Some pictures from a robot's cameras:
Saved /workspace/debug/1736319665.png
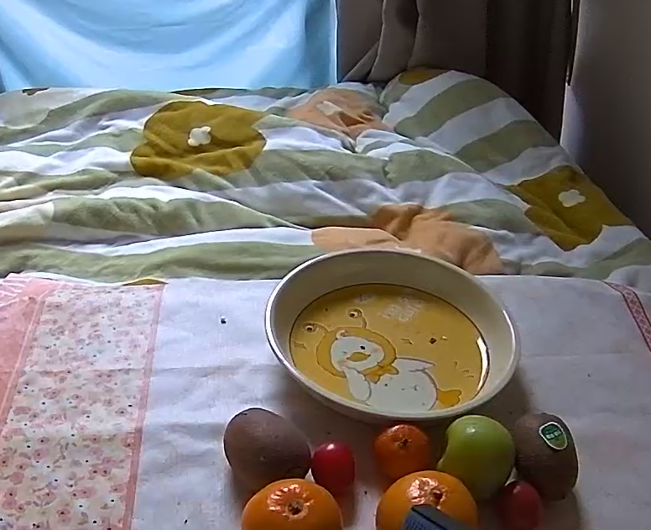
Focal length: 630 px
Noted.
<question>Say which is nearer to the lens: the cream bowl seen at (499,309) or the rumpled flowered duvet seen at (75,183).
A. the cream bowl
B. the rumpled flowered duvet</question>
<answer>A</answer>
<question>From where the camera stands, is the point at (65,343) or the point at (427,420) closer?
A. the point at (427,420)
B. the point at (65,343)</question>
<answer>A</answer>
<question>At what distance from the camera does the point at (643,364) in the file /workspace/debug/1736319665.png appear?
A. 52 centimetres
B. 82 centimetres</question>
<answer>A</answer>
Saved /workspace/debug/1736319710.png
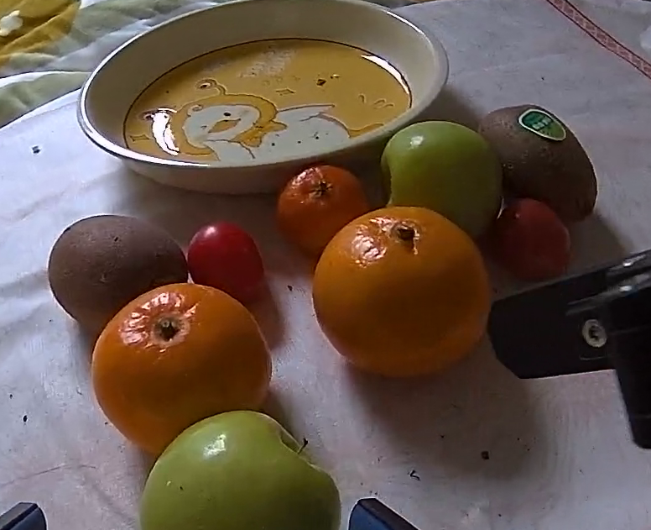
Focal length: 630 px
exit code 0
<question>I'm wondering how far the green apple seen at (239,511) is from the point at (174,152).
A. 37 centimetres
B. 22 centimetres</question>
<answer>B</answer>
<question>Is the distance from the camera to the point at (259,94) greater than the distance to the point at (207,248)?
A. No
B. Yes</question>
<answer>B</answer>
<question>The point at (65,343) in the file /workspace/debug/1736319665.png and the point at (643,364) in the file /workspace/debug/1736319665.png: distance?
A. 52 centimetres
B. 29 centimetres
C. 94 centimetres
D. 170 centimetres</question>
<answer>A</answer>
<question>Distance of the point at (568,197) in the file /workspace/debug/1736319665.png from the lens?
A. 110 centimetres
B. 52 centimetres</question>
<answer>A</answer>
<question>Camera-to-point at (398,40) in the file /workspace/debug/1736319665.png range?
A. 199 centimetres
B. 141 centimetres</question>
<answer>B</answer>
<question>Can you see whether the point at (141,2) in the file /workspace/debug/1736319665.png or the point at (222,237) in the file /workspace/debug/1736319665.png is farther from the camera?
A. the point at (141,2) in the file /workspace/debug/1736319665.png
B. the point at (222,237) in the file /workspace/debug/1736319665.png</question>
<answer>A</answer>
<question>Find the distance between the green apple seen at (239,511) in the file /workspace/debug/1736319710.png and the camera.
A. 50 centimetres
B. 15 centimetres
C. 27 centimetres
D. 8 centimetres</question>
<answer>B</answer>
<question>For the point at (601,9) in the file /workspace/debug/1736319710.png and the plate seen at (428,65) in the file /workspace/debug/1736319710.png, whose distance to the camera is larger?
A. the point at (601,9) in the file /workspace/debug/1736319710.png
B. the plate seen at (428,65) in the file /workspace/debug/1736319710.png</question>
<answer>A</answer>
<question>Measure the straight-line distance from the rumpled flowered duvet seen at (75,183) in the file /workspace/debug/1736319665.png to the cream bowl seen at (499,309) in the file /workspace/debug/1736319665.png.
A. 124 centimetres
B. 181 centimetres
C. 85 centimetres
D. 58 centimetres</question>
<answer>C</answer>
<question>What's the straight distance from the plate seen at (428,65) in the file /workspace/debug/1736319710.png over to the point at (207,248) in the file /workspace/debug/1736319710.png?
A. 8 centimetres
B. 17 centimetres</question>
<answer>B</answer>
